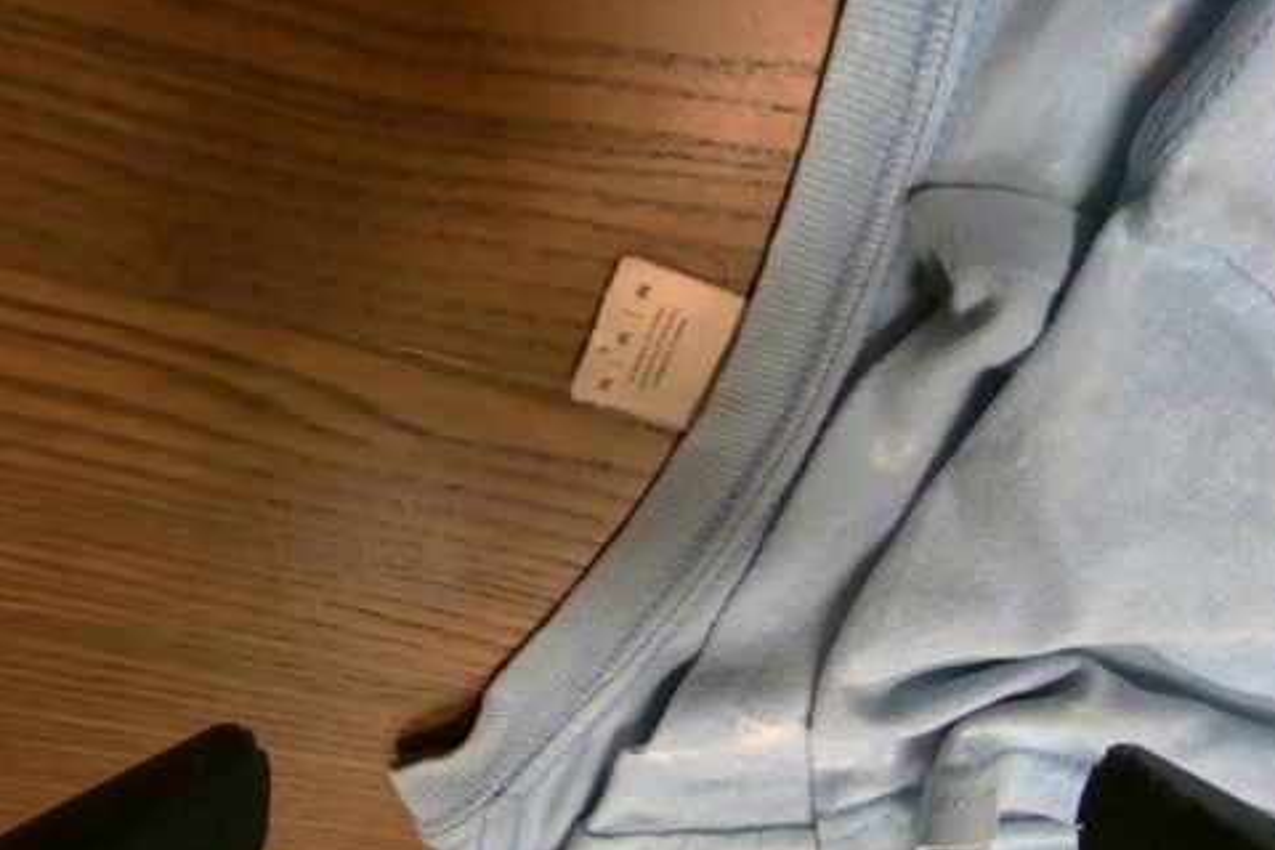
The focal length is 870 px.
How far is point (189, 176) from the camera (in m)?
0.132
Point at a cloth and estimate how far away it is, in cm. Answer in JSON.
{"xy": [1087, 503], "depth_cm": 16.5}
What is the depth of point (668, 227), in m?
0.140
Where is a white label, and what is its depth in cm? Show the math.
Pixel: (668, 317)
Edge pixels: (631, 415), (682, 278)
Size in the image = √((682 - 631)² + (415 - 278)²) = 146 px
Real size ≈ 2.6 cm
Depth = focal length · real size / size in the image = 870 · 2.6 / 146 = 15.5 cm
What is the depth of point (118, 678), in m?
0.176
